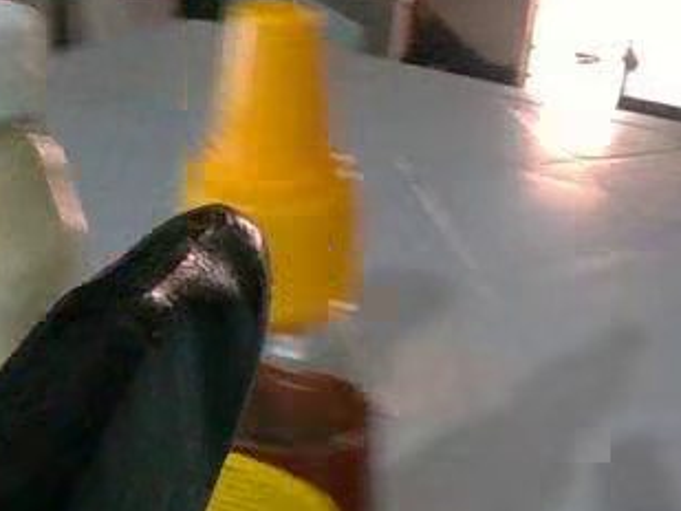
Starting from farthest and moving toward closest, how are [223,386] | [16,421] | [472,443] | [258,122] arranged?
1. [472,443]
2. [258,122]
3. [223,386]
4. [16,421]

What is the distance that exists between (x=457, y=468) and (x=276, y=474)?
139mm

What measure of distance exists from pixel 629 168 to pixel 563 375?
24.9 centimetres

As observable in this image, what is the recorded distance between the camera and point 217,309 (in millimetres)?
87

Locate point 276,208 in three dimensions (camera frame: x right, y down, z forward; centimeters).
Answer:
(-1.0, -0.8, 14.6)

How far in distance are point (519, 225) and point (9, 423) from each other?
0.404 metres

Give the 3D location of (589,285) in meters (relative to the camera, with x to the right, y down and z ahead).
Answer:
(0.114, 0.014, 0.401)

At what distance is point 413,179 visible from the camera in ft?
1.629

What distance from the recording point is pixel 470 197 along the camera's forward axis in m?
0.483

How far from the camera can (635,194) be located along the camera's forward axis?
502 mm

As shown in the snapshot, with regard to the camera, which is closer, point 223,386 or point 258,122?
point 223,386

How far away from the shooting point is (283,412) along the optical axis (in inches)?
6.18

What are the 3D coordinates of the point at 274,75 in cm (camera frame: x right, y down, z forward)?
(-1.0, -2.9, 14.4)

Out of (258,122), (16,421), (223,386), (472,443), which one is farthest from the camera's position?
(472,443)

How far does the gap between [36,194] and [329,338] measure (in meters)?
0.073

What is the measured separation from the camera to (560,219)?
0.465m

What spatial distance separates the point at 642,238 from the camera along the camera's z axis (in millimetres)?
449

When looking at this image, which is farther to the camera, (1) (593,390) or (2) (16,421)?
(1) (593,390)

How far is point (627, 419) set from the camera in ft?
1.023

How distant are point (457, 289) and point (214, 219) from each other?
30.2 centimetres

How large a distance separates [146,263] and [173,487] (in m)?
0.020

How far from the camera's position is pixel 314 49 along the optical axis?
5.76 inches

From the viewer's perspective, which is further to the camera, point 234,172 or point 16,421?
point 234,172
